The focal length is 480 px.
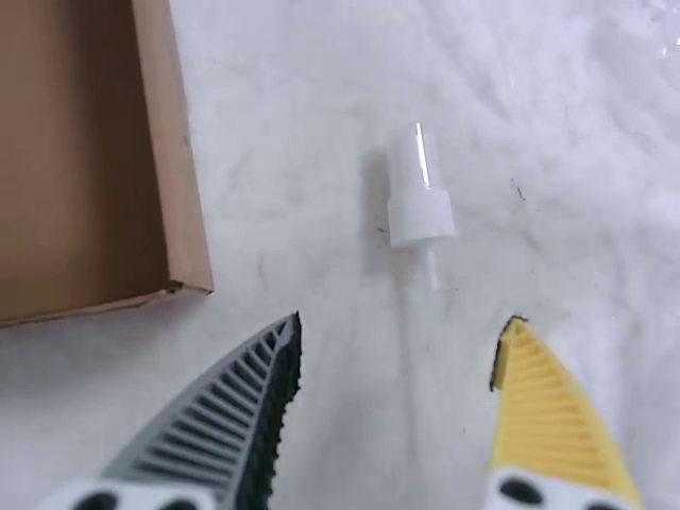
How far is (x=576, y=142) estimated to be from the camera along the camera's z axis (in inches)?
7.97

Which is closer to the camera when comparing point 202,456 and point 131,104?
point 202,456

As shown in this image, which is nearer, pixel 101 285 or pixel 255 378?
pixel 255 378

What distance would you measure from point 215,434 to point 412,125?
5.61 inches

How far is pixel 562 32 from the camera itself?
0.21 m

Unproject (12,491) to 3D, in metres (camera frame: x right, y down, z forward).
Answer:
(-0.108, 0.077, 0.156)

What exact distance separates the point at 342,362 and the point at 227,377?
8.2 centimetres

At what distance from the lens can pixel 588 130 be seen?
0.669 feet

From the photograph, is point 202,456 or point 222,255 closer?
point 202,456

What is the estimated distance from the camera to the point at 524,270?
0.20m

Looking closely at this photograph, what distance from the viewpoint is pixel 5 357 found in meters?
0.16

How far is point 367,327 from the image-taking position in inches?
7.21

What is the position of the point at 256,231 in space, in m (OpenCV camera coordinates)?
(-0.032, -0.010, 0.179)

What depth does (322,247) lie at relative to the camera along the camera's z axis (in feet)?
0.60

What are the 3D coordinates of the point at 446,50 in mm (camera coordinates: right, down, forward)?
(44, -86, 200)

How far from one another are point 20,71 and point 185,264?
12.1 centimetres

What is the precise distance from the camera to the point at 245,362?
11.0cm

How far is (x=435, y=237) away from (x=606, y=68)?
0.366 ft

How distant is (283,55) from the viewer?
19.1 centimetres

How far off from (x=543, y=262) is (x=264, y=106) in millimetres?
128

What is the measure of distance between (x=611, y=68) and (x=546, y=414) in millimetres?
179
